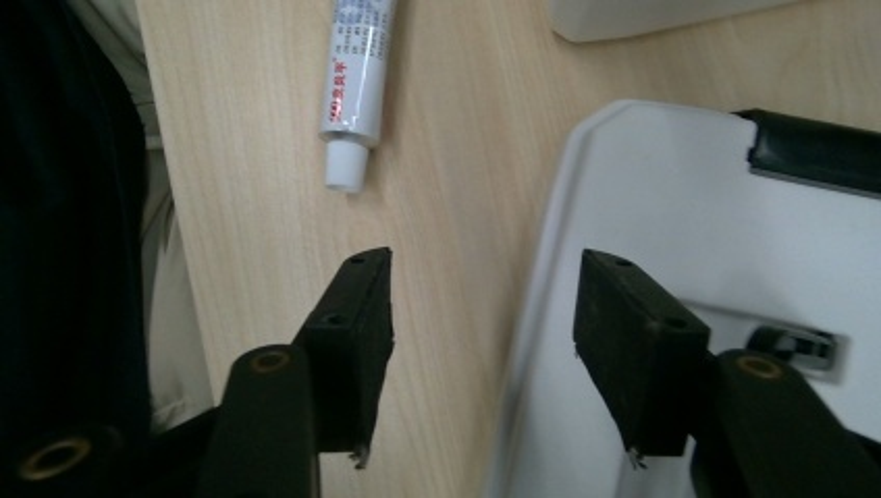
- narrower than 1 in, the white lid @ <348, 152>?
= Yes.
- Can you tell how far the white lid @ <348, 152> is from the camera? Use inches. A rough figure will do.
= 6
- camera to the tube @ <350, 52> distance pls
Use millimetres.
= 160
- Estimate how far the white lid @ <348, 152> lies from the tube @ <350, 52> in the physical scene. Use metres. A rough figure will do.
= 0.04
